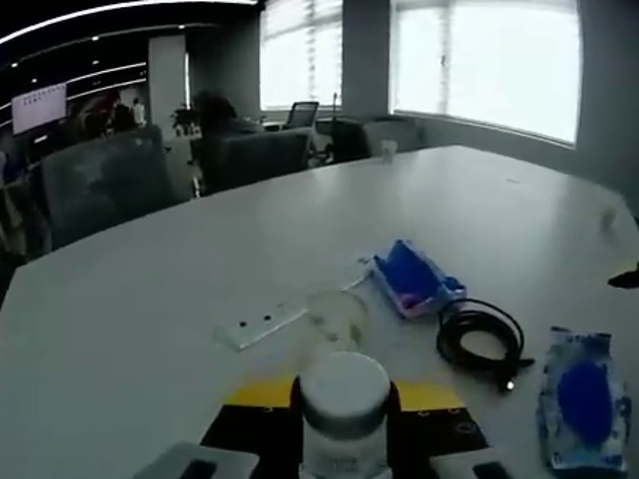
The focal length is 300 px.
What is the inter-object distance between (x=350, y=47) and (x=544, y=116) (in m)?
2.35

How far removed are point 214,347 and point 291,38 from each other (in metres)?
4.80

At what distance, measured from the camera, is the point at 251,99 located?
484.1 cm

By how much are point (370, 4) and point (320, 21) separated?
961mm

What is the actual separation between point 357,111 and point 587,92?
2.50m

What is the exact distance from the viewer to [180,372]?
1.011 ft

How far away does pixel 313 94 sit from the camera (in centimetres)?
386.7

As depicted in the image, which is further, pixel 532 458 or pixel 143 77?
pixel 143 77

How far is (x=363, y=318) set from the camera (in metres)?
0.31

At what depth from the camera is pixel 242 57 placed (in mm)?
4717

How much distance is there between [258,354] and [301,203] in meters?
0.51

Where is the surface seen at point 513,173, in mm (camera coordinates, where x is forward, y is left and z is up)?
(1117, -856, 300)

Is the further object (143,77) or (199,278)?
(143,77)

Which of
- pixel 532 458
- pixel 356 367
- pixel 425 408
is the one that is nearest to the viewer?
pixel 425 408

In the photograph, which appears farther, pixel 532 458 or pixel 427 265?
pixel 427 265

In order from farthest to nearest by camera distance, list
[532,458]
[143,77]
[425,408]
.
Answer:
[143,77]
[532,458]
[425,408]

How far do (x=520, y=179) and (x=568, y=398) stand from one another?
108.8 cm

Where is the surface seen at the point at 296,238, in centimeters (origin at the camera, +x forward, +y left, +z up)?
(60.4, 4.6, 0.1)

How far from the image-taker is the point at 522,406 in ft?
0.74

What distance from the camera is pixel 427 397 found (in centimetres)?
8.2

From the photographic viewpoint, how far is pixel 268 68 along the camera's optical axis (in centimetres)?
453.9

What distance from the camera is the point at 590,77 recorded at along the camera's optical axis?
4.097 feet

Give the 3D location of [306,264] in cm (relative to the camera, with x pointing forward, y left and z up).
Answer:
(51.5, 2.2, -4.2)
